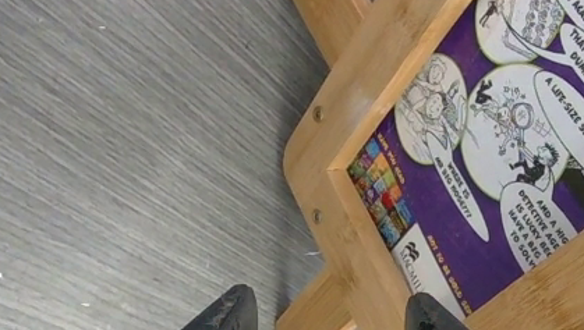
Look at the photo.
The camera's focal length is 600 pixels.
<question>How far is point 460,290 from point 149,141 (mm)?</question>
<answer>About 146 mm</answer>
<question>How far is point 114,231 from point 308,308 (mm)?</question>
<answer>About 96 mm</answer>
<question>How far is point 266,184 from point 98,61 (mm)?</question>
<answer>About 97 mm</answer>
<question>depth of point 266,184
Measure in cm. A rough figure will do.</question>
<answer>About 30 cm</answer>
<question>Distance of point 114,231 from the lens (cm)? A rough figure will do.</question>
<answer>About 26 cm</answer>
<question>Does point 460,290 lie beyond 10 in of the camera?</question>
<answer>No</answer>
